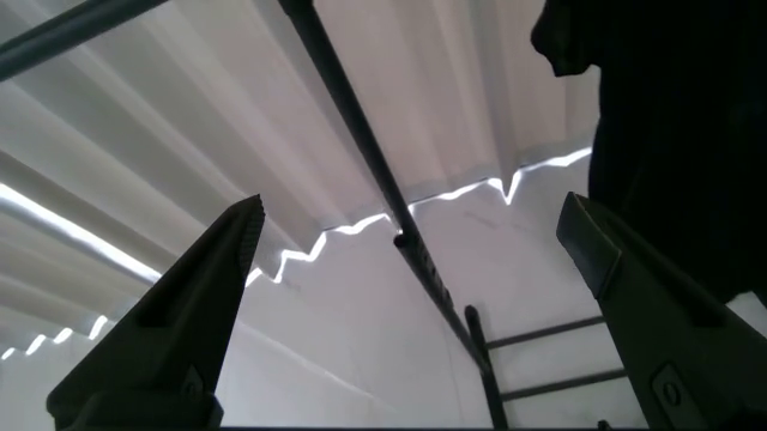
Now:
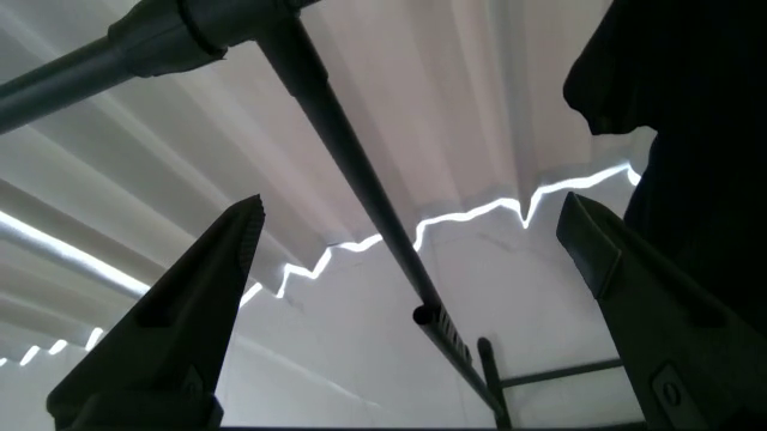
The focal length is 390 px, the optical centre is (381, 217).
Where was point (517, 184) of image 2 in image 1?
[498, 163]
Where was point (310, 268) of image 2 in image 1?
[307, 252]
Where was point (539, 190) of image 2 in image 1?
[520, 169]
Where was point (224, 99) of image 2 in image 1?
[224, 83]
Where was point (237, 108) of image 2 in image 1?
[236, 91]
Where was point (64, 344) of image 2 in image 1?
[69, 332]
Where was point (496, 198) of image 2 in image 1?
[480, 177]
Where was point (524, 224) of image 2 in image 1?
[506, 201]
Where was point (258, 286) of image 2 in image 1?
[257, 271]
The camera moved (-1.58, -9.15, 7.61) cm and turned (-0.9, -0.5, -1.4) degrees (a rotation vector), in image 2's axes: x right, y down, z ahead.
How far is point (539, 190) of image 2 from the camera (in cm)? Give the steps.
Same point in image 1: (520, 169)
Lens distortion: small
With the camera's turn undone = (520, 169) rotated by (0.9, 0.5, 1.4) degrees = (525, 166)
Disparity in y = 166 - 190 = -24 px
Pixels from centre = 166 - 217 = -51 px
Depth = (focal length * move down - pixels from centre * move ahead) / disparity = (390 * (-9.15) - (-51) * 7.61) / (-24) = (-3568.5 - (-388.11)) / (-24) = -3180.39 / (-24) = 132.5 cm
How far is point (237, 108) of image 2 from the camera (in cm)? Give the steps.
Same point in image 1: (236, 91)
Lens distortion: small
With the camera's turn undone = (236, 91) rotated by (0.9, 0.5, 1.4) degrees = (242, 81)
Disparity in y = 81 - 108 = -27 px
Pixels from centre = 81 - 217 = -136 px
Depth = (focal length * move down - pixels from centre * move ahead) / disparity = (390 * (-9.15) - (-136) * 7.61) / (-27) = (-3568.5 - (-1034.96)) / (-27) = -2533.54 / (-27) = 93.8 cm
